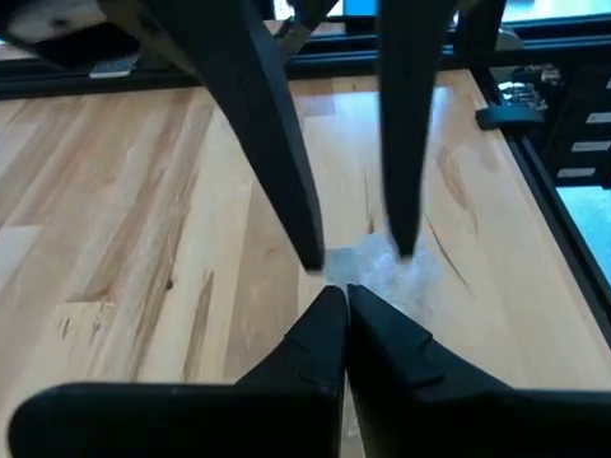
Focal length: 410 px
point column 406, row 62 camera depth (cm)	8.8
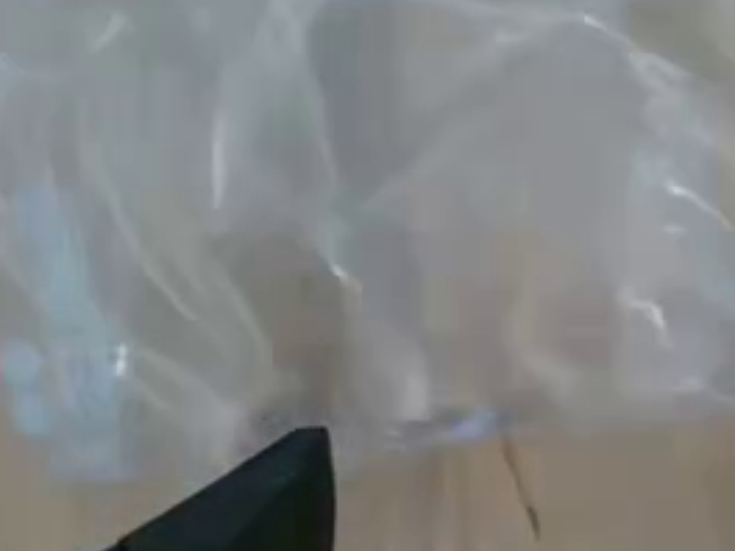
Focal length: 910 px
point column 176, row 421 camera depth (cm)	17.9
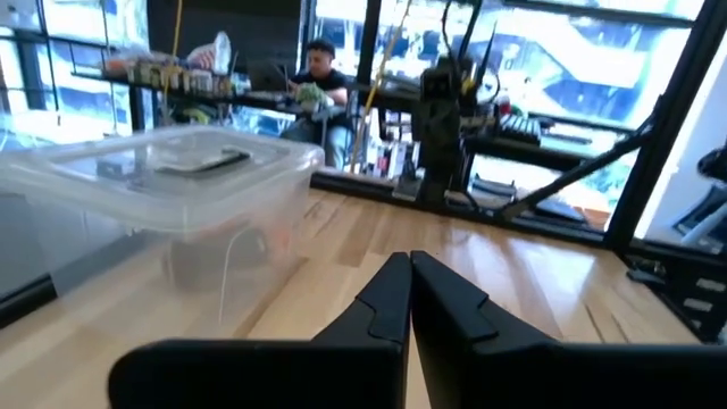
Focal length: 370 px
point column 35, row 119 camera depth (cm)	365.1
